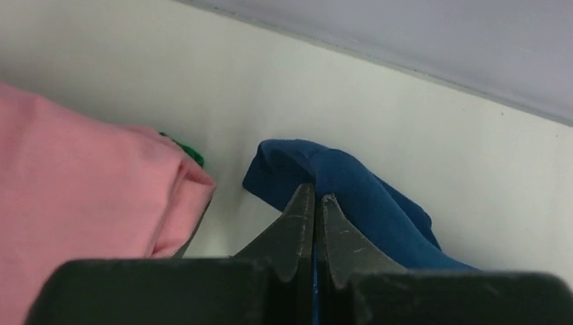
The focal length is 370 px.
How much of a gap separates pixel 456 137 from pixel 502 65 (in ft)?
0.264

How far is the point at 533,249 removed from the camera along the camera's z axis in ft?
1.155

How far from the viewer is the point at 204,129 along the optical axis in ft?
1.095

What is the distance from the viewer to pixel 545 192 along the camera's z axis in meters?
0.362

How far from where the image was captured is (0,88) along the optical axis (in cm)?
25.3

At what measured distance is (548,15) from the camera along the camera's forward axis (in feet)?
0.830

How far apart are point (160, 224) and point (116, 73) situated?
0.527ft

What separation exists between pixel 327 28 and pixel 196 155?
17.1cm

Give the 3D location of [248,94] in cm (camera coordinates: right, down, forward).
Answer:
(-3.5, -6.3, 34.3)

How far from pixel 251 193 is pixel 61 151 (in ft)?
0.477

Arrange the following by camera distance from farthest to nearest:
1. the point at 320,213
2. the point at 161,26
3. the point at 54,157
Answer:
the point at 161,26 > the point at 54,157 > the point at 320,213

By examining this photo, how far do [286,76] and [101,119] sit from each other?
16.7cm

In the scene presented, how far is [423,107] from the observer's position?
360 mm

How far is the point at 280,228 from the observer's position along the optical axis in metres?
0.099

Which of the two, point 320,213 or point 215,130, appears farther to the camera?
point 215,130

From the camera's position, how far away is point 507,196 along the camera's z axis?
35.7 centimetres

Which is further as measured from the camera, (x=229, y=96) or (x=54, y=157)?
(x=229, y=96)

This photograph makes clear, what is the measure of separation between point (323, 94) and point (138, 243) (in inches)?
8.05

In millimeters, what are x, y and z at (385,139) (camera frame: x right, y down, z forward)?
(96, -22, 351)

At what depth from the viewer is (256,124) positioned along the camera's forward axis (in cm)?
34.0

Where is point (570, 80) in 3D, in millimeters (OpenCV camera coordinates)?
(266, -77, 320)

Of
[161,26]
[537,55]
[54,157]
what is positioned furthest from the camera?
[161,26]
